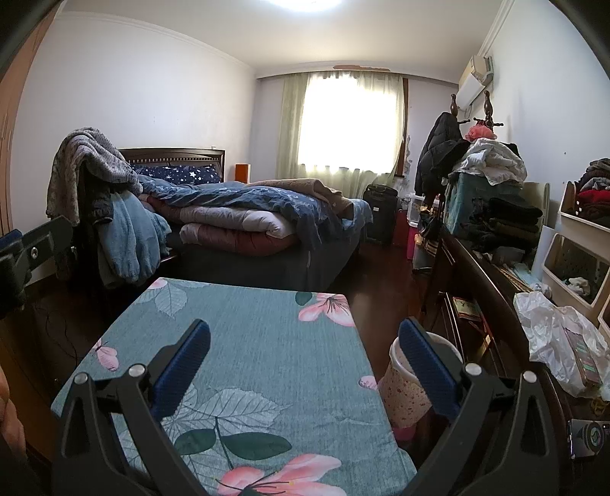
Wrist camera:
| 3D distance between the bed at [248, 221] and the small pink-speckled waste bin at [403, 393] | 0.757 metres. |
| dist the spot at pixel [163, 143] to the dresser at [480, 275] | 2.956 metres. |
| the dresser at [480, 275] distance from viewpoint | 0.613 metres. |
